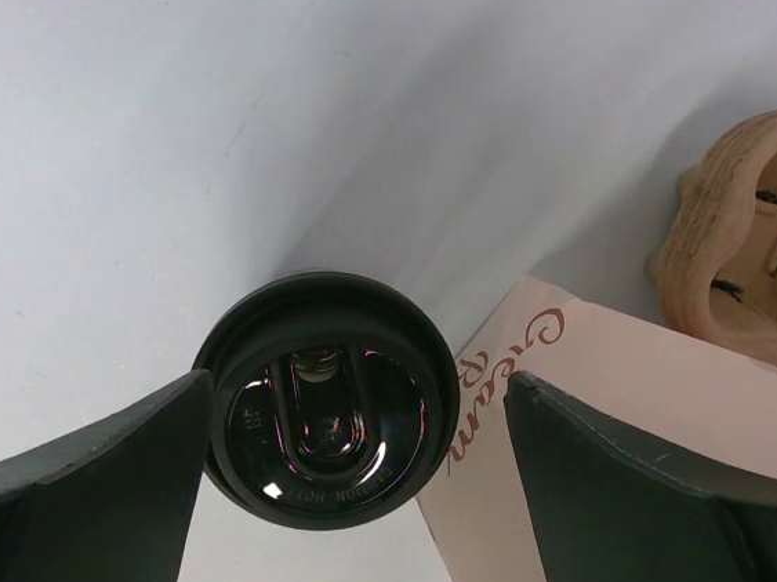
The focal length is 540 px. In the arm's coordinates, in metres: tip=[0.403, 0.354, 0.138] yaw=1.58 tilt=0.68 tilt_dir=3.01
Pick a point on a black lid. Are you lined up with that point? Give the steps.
Black lid: at (326, 439)
Going straight down, the gripper lands at: (355, 369)
Error right in the image ≈ -0.008 m
Error up in the image ≈ -0.023 m
Image right, in the arm's axes = (cos(yaw), sin(yaw)) = (cos(1.58), sin(1.58)) = (-0.009, 1.000)
Image up, in the arm's axes = (-sin(yaw), cos(yaw)) = (-1.000, -0.009)
Move = error right × image right + error up × image up = -0.008 × (-0.009, 1.000) + (-0.023) × (-1.000, -0.009) = (0.023, -0.008) m
New position = tip + move = (0.403, 0.354) + (0.023, -0.008) = (0.426, 0.346) m
Distance to move = √(0.023² + (-0.008)²) = 0.024 m
Lined up (within 0.02 m)? 0.024 ≥ 0.02, so no
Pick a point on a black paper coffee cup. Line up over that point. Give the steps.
Black paper coffee cup: at (326, 404)
Going straight down, the gripper lands at: (355, 369)
Error right in the image ≈ -0.008 m
Error up in the image ≈ -0.012 m
Image right, in the arm's axes = (cos(yaw), sin(yaw)) = (cos(1.58), sin(1.58)) = (-0.009, 1.000)
Image up, in the arm's axes = (-sin(yaw), cos(yaw)) = (-1.000, -0.009)
Move = error right × image right + error up × image up = -0.008 × (-0.009, 1.000) + (-0.012) × (-1.000, -0.009) = (0.012, -0.008) m
New position = tip + move = (0.403, 0.354) + (0.012, -0.008) = (0.415, 0.346) m
Distance to move = √(0.012² + (-0.008)²) = 0.014 m
Lined up to begin with (within 0.02 m)? 0.014 < 0.02, so yes
